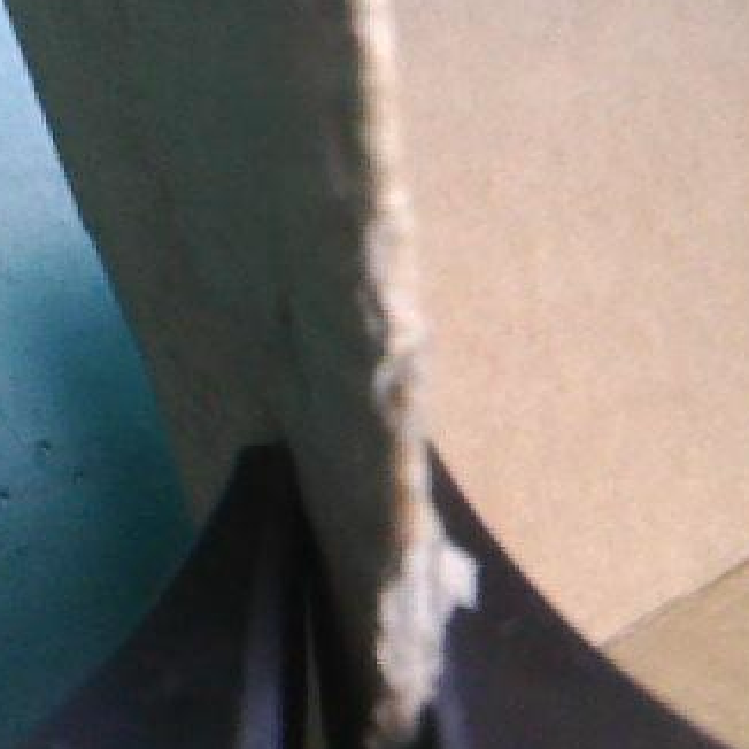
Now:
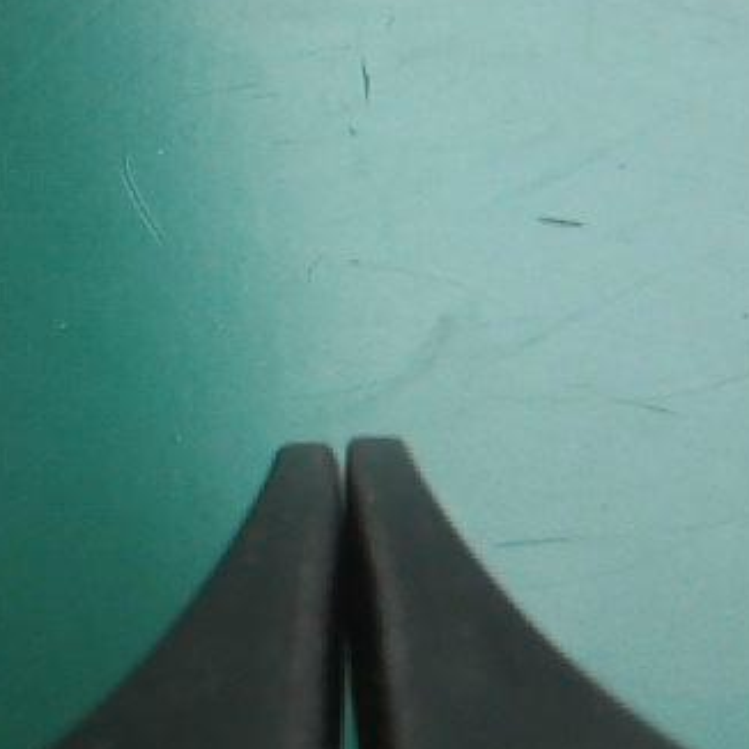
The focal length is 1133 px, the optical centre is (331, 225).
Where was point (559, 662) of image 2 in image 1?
on the gripper
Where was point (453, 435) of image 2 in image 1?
out of view
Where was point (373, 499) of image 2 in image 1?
on the gripper
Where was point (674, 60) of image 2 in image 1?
out of view
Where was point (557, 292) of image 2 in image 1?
out of view
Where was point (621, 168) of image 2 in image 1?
out of view
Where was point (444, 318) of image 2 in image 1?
out of view
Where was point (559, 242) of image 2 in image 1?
out of view
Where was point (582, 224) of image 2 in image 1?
out of view
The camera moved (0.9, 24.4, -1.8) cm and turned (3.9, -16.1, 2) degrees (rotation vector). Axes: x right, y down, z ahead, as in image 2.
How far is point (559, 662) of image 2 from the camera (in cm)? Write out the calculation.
Same point in image 1: it moves with the camera, so can't triangulate
Estimated depth ≈ 7.6 cm
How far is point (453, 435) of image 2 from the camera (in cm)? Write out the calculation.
Same point in image 1: out of view, so can't triangulate
Estimated depth ≈ 21.1 cm
